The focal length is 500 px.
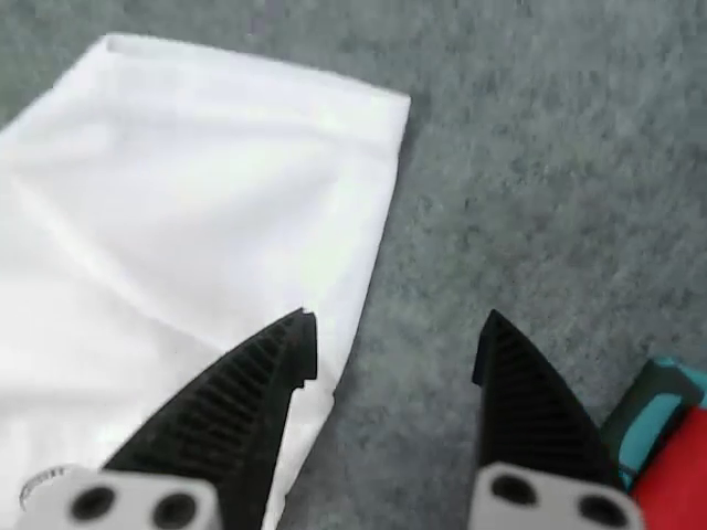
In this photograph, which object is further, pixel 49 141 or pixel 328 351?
pixel 328 351

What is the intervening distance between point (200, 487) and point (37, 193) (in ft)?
0.425

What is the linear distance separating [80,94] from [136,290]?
6.5 cm

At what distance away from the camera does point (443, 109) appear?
6.20 inches

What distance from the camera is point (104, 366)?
0.601 feet

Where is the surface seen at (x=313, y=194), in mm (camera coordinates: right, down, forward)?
(-11, -21, 165)

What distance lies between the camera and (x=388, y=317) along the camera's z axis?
0.592ft

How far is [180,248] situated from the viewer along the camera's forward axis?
0.169 m

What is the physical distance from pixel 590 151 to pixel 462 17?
6.0cm

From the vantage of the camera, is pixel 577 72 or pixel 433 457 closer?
pixel 577 72

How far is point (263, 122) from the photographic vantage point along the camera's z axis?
0.157 m

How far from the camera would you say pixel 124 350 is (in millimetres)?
181

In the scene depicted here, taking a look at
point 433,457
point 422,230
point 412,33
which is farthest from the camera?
point 433,457

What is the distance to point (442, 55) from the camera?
0.499ft

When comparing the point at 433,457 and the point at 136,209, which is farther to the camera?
the point at 433,457

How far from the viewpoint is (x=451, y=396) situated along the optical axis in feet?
0.632

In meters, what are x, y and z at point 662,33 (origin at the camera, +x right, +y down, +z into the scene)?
(0.095, -0.069, 0.152)

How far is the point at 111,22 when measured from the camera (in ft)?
0.478

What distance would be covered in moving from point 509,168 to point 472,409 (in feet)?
0.304

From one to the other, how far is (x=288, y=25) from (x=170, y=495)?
128mm

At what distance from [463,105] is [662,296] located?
0.334 feet

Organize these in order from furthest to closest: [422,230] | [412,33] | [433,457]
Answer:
[433,457] → [422,230] → [412,33]

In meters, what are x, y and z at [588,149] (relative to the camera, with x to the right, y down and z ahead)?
(0.078, -0.035, 0.163)
